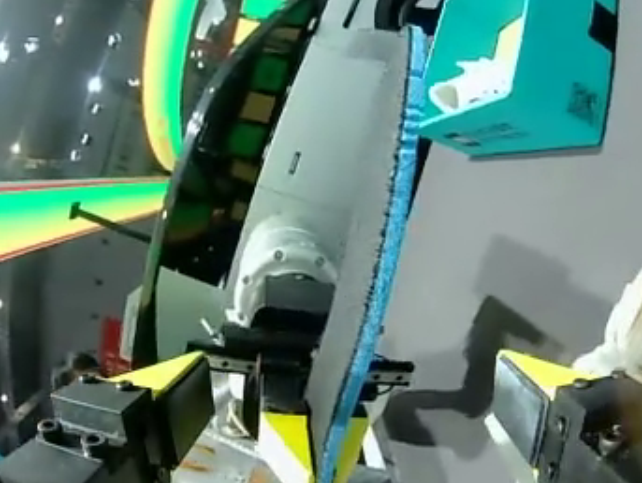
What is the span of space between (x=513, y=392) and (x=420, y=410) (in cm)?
60.1

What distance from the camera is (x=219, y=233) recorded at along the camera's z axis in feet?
8.702

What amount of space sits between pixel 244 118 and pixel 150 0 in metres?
5.014

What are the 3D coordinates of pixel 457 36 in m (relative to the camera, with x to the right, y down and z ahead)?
(0.256, -0.388, 0.649)

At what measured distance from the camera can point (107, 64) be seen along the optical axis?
552.7 cm

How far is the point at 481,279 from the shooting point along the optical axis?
22.32 inches

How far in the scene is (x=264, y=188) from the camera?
8.443 ft

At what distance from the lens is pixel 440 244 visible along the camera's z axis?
30.02 inches

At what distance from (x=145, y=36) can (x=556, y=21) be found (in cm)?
695.0

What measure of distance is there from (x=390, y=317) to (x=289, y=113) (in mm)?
1910

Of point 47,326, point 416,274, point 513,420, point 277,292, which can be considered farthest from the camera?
point 47,326

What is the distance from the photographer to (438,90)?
60.8 cm

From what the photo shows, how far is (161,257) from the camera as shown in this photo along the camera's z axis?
8.665ft

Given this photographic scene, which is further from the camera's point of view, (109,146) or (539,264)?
(109,146)

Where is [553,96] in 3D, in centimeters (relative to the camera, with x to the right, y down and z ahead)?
(24.4, -15.2, 34.7)

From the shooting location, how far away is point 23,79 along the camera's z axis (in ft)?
13.173

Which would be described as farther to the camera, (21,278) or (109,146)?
(109,146)

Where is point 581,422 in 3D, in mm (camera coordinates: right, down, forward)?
(50, 36, 59)

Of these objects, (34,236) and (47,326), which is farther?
(47,326)

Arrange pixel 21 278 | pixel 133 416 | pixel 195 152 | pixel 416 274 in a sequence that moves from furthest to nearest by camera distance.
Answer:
pixel 21 278
pixel 195 152
pixel 416 274
pixel 133 416

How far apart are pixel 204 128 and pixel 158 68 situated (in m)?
4.229

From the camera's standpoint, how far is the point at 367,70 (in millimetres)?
2463

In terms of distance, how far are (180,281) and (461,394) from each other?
2.422 meters
